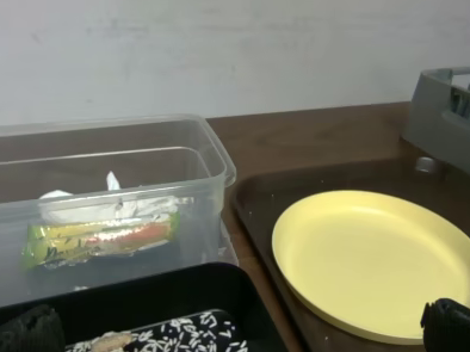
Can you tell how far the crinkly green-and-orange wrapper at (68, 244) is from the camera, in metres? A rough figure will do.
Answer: Along the camera's viewing axis, the crinkly green-and-orange wrapper at (68, 244) is 0.26 m out.
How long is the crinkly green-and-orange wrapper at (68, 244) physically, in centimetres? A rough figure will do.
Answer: The span of the crinkly green-and-orange wrapper at (68, 244) along its longest direction is 10 cm.
